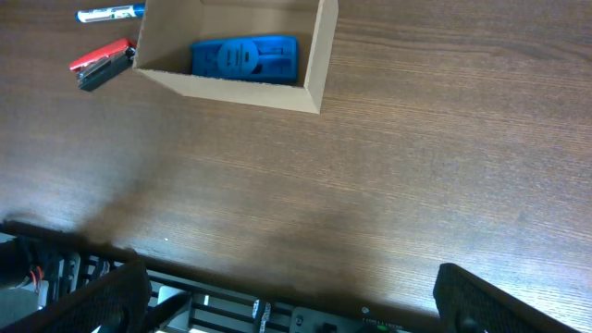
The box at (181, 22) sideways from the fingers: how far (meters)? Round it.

0.14 meters to the left.

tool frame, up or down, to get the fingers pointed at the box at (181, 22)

Up.

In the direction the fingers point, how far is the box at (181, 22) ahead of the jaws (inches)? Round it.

13 inches.

